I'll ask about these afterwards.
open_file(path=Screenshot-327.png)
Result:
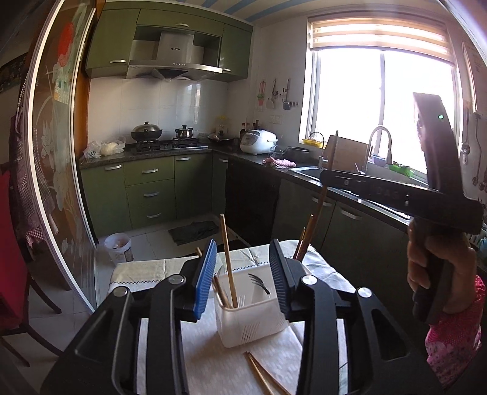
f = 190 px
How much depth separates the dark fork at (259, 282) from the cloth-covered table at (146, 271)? 146 mm
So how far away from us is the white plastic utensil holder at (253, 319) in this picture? 222 mm
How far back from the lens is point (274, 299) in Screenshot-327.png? 213 mm
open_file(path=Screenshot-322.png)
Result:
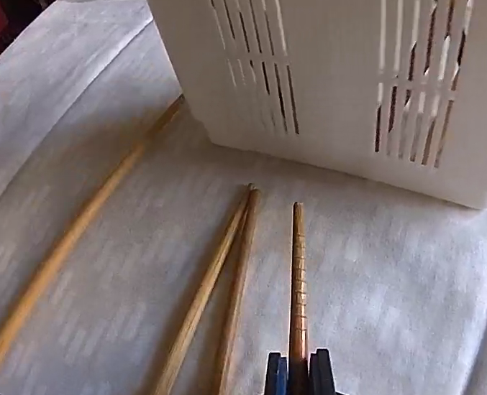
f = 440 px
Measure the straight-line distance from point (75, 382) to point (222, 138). 120 mm
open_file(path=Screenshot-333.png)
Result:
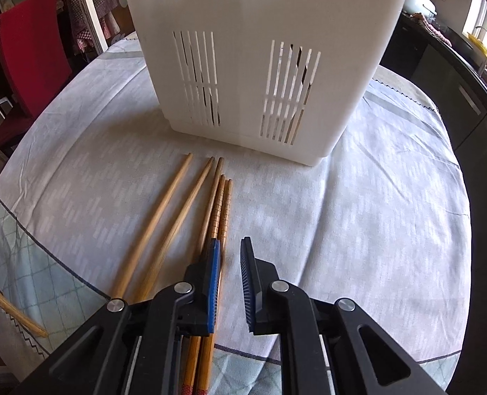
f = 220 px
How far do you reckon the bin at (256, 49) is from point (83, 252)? 175 mm
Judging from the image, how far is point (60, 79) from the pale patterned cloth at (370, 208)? 1313 mm
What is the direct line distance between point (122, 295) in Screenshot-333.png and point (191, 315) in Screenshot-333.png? 81 mm
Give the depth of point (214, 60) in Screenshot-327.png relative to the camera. 1609 mm
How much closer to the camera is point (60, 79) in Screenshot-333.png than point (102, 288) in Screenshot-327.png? 284 mm
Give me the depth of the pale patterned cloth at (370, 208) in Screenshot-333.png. 152 mm
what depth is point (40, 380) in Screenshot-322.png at 155 mm
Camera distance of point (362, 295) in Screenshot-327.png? 63 mm
